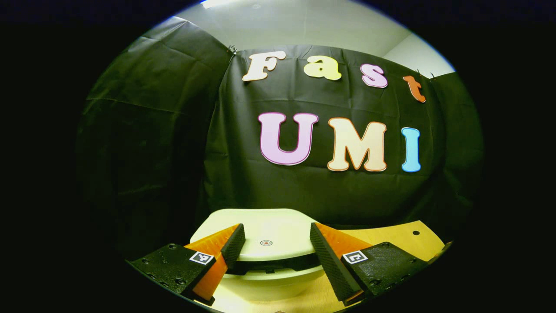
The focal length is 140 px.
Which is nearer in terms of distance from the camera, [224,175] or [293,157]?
[293,157]

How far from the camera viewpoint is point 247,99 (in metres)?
0.72

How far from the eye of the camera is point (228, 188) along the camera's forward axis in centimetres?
81.6

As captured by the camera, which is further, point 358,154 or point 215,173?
point 215,173

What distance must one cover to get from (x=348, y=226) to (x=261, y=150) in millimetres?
717

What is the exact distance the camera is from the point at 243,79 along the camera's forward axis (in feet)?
2.38

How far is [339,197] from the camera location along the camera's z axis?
2.094ft

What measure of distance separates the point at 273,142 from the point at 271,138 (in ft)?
0.09

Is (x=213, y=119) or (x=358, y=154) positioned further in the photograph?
(x=213, y=119)

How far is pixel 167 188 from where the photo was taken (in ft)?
1.64

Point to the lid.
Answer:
[260, 226]

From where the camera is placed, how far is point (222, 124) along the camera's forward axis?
2.502ft

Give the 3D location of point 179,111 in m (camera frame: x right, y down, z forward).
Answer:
(-0.480, -0.257, 0.504)

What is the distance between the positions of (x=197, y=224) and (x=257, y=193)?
508 mm

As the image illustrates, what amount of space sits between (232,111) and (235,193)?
0.58 metres

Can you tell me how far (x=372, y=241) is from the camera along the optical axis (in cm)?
36.8

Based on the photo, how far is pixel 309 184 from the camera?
671mm

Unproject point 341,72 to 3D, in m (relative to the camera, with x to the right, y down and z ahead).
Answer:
(0.374, -0.566, 0.596)
